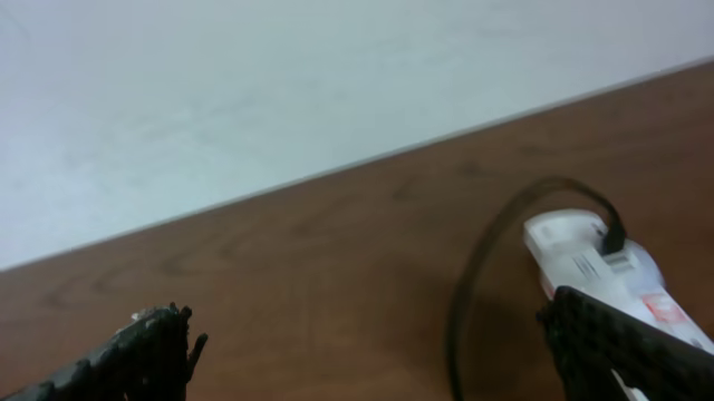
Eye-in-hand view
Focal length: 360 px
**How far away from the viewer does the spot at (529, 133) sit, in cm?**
48.4 centimetres

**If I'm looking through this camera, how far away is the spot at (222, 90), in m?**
0.452 metres

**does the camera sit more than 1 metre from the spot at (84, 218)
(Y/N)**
N

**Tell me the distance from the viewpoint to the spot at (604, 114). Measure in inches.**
18.3 inches

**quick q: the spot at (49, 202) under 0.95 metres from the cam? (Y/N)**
Y

